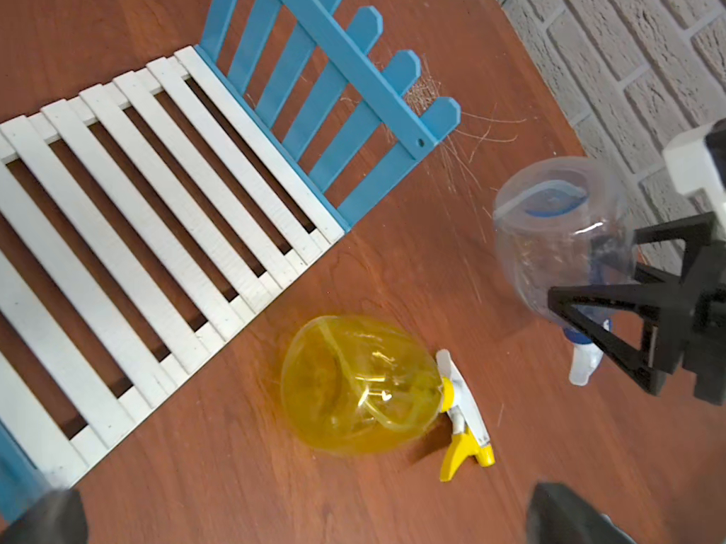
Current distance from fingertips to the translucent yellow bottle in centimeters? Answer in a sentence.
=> The translucent yellow bottle is located 21.0 cm from the end effector's fingertips.
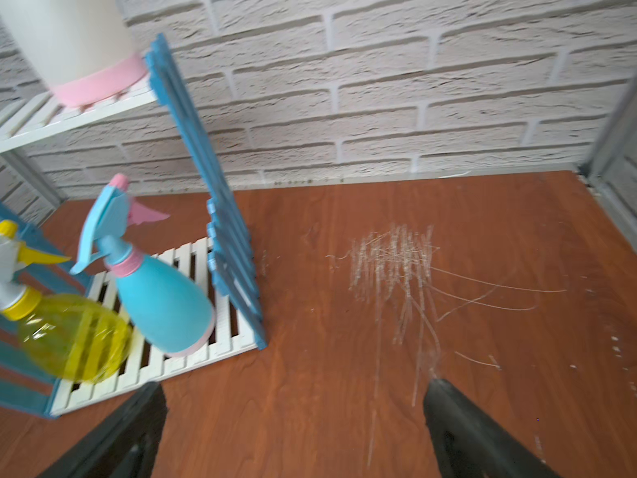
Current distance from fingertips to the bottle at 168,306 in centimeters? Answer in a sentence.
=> The bottle at 168,306 is located 26.9 cm from the end effector's fingertips.
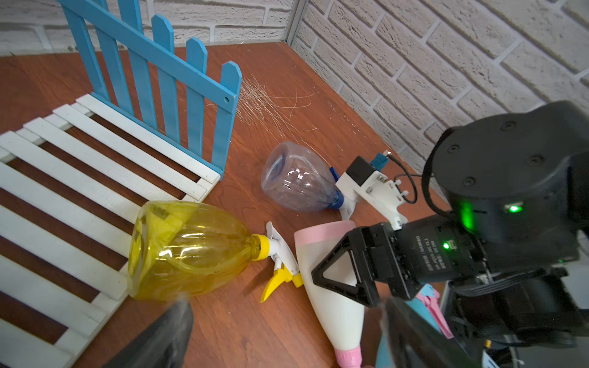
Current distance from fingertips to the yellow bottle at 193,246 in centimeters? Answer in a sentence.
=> The yellow bottle is located 12.1 cm from the end effector's fingertips.
